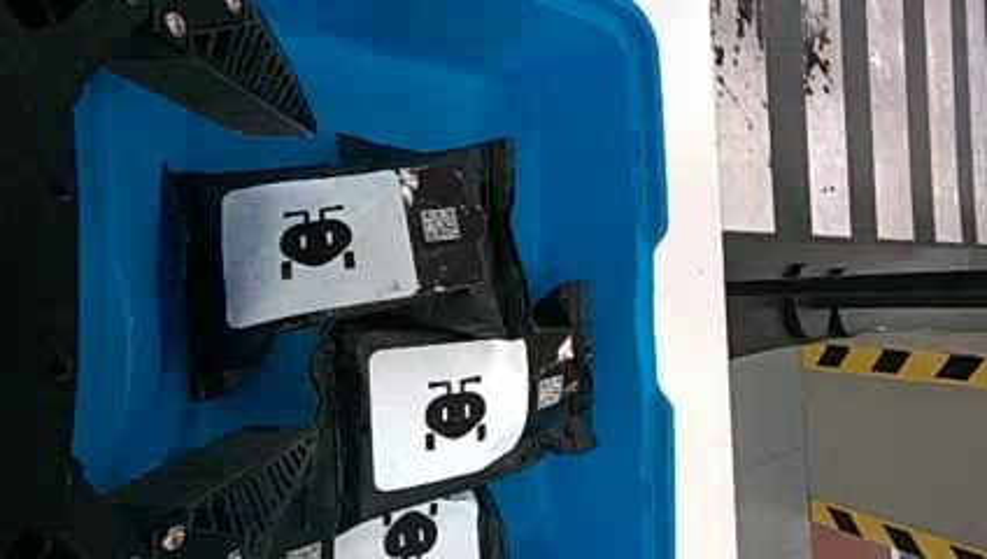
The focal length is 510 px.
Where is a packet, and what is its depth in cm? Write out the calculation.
Position in the image: (317, 245)
Edges: (185, 286), (491, 256)
Size in pixels = √((491 − 185)² + (286 − 256)²) = 307 px
Physical size ≈ 11.1 cm
Depth = focal length × physical size ÷ size in pixels = 510 × 11.1 ÷ 307 = 18.4 cm
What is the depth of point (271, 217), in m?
0.18
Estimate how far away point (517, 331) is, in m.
0.20
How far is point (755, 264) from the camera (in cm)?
185.9
